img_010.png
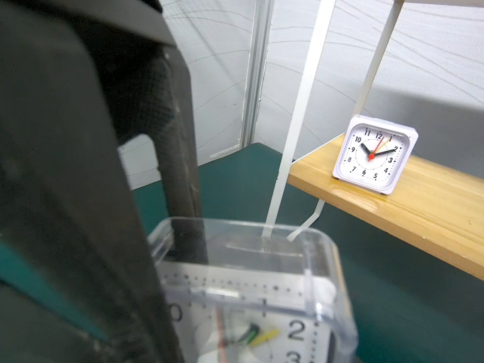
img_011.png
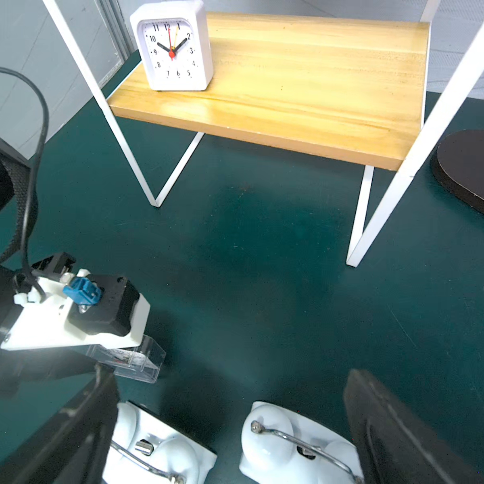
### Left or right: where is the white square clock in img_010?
Right.

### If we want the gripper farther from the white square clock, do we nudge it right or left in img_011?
Right.

